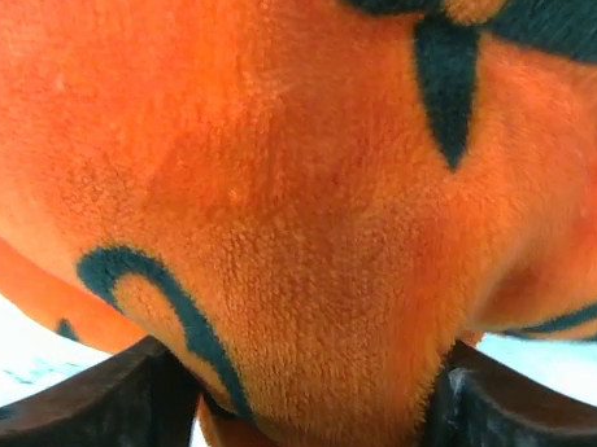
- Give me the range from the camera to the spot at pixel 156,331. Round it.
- It's roughly 10 centimeters from the lens.
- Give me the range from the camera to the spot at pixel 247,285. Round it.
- It's roughly 8 centimeters from the lens.
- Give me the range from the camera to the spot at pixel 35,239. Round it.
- It's roughly 10 centimeters from the lens.
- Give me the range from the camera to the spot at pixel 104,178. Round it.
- It's roughly 8 centimeters from the lens.
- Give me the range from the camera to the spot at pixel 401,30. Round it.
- It's roughly 8 centimeters from the lens.
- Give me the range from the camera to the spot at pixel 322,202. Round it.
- It's roughly 8 centimeters from the lens.
